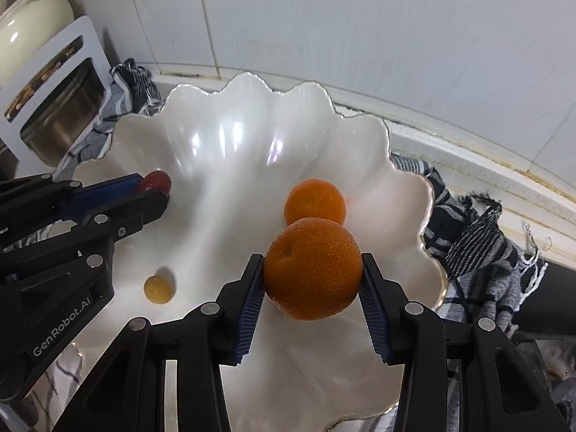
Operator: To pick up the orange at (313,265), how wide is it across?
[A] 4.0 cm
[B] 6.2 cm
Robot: A
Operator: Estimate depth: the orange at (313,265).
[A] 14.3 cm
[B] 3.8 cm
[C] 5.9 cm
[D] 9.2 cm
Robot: D
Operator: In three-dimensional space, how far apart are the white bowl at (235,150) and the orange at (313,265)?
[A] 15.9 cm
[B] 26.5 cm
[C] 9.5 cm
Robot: A
